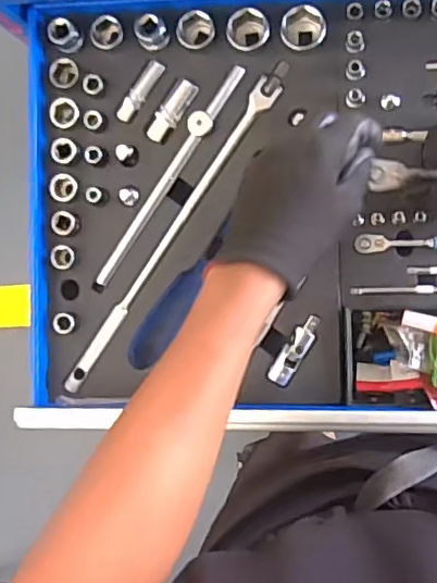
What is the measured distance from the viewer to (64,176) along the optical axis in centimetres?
61.5

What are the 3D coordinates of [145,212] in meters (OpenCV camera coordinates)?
(-0.068, -0.078, 0.608)

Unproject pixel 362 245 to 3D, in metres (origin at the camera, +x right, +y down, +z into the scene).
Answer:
(0.136, -0.044, 0.556)

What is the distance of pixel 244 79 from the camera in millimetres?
583

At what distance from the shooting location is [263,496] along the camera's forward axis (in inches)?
20.42

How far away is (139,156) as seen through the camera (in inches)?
23.91

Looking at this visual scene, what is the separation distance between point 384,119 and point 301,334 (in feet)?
0.713

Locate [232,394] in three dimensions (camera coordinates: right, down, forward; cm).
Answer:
(1.1, 6.8, 41.5)

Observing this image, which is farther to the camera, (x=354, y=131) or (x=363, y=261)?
(x=363, y=261)

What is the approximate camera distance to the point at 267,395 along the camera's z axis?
579 mm

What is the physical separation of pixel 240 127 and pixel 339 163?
0.589 ft

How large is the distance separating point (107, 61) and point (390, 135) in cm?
28.9

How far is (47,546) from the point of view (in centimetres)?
36.4

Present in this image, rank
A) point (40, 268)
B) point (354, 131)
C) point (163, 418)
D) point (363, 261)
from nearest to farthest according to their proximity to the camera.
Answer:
1. point (163, 418)
2. point (354, 131)
3. point (363, 261)
4. point (40, 268)

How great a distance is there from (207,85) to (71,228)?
0.629 ft

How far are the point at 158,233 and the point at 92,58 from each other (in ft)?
0.610

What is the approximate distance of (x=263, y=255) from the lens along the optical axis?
1.358 feet

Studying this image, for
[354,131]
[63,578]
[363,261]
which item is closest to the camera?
[63,578]

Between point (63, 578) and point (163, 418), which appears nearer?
point (63, 578)

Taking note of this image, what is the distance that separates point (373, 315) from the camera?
1.904 feet

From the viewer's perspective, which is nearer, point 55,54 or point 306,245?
point 306,245

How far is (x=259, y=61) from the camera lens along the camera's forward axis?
57.8cm

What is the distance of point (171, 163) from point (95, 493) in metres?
0.333
